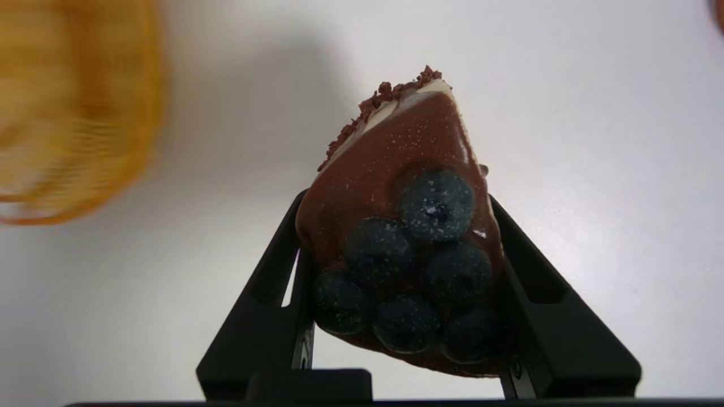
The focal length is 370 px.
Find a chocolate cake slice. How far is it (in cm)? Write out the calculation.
Location: (398, 232)
Endpoints: (309, 250), (492, 215)
Apparent size = √((492 − 309)² + (250 − 215)²) = 186 px
Actual size ≈ 5.1 cm
Distance from the camera = focal length × actual size ÷ apparent size = 370 × 5.1 ÷ 186 = 10.1 cm
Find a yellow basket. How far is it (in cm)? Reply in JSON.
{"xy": [81, 61], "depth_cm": 17.7}
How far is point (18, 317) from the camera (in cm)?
22.7
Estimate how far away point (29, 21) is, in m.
0.174
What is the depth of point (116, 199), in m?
0.208
